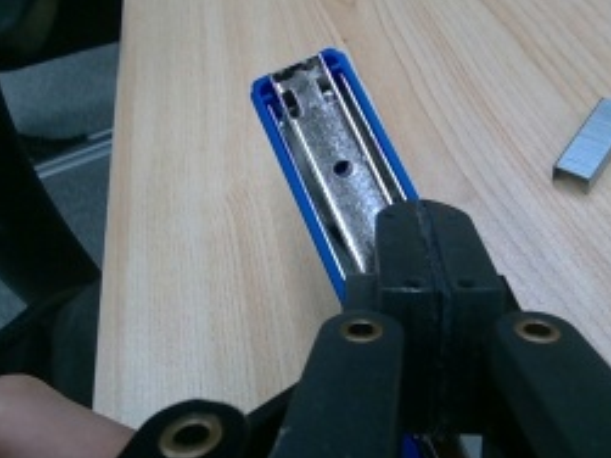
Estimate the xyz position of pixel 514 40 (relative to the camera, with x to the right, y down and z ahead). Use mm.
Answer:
(89, -80, 213)

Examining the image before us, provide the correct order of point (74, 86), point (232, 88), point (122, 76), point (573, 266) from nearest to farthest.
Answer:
point (573, 266), point (232, 88), point (122, 76), point (74, 86)

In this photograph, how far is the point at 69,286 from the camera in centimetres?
42.4

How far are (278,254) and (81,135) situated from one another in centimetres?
139.1

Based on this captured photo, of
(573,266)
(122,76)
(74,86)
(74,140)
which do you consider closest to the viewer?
(573,266)

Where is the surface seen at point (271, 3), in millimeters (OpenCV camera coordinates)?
(-18, -122, 287)

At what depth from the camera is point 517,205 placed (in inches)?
6.57

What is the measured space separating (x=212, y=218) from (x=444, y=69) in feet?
0.369

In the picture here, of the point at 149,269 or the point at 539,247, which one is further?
the point at 149,269

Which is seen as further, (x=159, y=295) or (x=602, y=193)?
(x=159, y=295)

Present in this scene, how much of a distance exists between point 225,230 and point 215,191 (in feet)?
0.070

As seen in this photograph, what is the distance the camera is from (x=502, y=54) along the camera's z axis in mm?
210

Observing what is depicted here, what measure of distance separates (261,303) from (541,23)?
16.6 centimetres

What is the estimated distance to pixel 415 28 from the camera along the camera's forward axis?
0.238 metres

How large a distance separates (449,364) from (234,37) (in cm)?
23.9

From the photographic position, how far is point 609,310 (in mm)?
138

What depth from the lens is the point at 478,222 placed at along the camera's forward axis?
16.8 cm

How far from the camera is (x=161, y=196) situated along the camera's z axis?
0.223 metres

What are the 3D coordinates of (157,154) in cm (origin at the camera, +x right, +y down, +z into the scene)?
(-6.4, -3.3, 24.0)

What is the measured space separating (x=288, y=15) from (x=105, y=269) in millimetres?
156

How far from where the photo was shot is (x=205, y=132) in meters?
0.238

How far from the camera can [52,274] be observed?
0.413 m

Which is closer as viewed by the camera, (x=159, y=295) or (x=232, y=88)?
(x=159, y=295)
